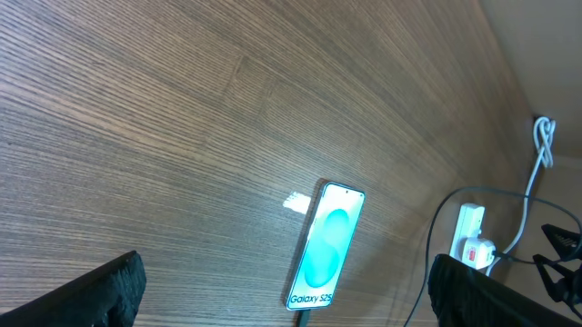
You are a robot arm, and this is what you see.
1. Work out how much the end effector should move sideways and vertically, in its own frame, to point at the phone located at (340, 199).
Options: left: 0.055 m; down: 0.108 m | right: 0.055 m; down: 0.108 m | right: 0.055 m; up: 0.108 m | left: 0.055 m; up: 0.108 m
right: 0.055 m; down: 0.108 m
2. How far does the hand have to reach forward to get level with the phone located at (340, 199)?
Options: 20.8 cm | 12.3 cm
20.8 cm
